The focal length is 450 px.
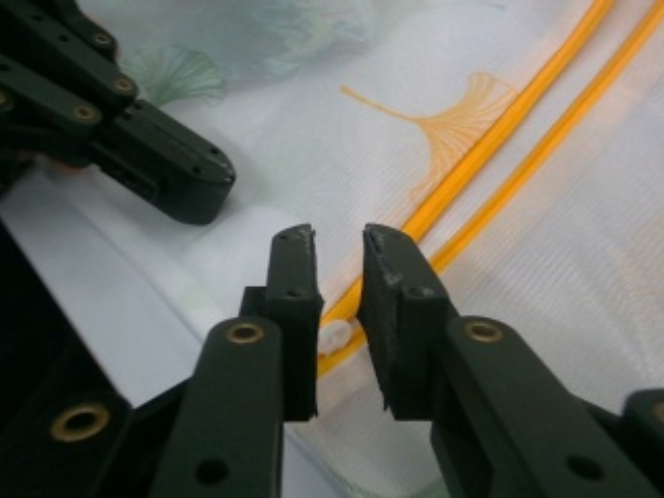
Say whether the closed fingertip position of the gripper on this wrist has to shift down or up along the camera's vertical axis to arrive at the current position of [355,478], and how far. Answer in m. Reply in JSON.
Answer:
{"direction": "down", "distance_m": 0.049}

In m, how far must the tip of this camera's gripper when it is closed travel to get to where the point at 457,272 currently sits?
0.04

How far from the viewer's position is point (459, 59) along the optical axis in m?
0.16

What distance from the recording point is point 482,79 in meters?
0.16

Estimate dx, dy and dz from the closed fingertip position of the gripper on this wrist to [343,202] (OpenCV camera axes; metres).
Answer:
(0.000, -0.022, 0.035)

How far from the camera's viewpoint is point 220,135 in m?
0.17

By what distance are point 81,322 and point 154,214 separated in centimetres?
4.5

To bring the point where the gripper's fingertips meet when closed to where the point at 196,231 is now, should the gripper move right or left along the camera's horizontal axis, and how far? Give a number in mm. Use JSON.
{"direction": "left", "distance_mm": 51}

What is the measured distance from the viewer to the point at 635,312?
0.11m

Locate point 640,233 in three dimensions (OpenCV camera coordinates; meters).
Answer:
(0.081, -0.004, 0.122)

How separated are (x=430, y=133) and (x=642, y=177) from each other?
6.1 cm

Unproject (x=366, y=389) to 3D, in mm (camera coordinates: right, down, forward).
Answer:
(9, 36, 118)

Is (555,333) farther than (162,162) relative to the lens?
No

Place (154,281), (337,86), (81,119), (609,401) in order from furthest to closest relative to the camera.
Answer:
(337,86)
(154,281)
(81,119)
(609,401)

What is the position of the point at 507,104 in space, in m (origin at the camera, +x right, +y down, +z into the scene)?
(0.058, -0.048, 0.151)

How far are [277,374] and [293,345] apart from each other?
0.047 ft

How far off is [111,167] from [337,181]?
2.87 inches

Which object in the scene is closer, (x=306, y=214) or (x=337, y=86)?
(x=306, y=214)

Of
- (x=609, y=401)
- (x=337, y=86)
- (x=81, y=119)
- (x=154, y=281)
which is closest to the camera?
(x=609, y=401)

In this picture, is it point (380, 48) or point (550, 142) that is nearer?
point (550, 142)

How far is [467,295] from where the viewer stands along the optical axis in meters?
0.12

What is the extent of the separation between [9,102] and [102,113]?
26mm

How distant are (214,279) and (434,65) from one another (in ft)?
0.36

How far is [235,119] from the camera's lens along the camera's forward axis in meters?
0.18

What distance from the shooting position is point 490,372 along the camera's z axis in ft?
0.20

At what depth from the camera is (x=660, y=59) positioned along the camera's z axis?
14.5 centimetres

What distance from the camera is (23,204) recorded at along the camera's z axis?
0.596 feet
